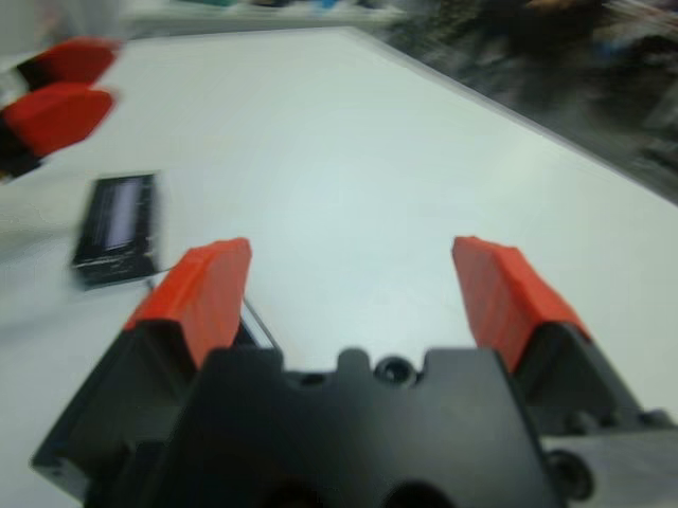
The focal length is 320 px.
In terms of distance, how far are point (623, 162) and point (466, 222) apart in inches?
103.02

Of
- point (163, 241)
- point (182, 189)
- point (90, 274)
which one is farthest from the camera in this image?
point (182, 189)

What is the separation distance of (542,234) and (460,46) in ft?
11.000

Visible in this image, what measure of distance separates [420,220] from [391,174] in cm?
9.3

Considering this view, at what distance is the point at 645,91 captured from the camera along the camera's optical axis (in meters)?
2.462

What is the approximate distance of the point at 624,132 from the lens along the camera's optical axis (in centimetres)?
245.6

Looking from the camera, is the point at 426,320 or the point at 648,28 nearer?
the point at 426,320

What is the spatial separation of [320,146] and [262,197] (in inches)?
5.51

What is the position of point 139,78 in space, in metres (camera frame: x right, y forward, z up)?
(-0.346, 0.514, 0.322)

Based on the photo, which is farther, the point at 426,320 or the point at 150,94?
the point at 150,94

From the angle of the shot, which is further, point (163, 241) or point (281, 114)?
point (281, 114)

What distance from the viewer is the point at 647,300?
0.301 metres

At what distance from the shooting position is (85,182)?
319 mm

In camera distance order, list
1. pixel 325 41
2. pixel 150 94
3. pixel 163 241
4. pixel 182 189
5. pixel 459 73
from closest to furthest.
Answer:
pixel 163 241 → pixel 182 189 → pixel 150 94 → pixel 325 41 → pixel 459 73

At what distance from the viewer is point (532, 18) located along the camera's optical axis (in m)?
2.515

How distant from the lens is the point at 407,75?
0.688 m

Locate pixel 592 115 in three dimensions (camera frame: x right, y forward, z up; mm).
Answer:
(2034, 2604, 1324)

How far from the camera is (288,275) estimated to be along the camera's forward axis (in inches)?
10.52

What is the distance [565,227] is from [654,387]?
195mm

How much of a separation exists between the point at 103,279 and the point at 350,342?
188 millimetres

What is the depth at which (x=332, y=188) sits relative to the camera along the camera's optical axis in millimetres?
363

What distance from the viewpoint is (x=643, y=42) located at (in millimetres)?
2332

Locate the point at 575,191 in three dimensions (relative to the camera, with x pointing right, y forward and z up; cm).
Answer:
(30.9, 43.0, 11.4)
